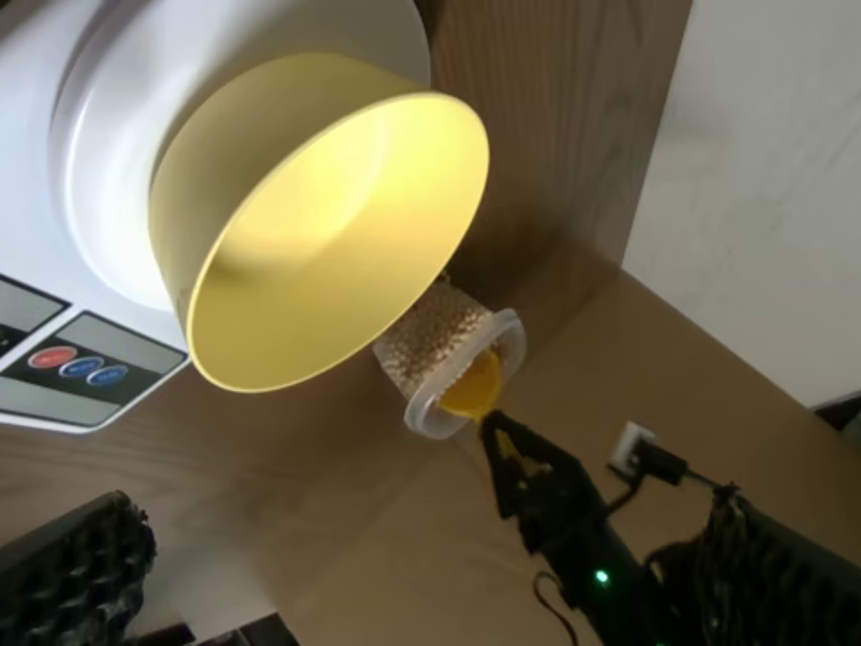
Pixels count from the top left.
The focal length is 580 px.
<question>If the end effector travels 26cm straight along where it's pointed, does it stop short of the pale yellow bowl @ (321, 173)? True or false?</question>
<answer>false</answer>
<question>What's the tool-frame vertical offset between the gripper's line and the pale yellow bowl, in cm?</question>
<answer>up 2.7cm</answer>
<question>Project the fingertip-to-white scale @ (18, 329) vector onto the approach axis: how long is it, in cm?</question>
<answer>10.5cm</answer>
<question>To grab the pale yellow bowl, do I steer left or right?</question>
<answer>left</answer>
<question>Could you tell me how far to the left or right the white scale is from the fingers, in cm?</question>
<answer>left 14.0cm</answer>
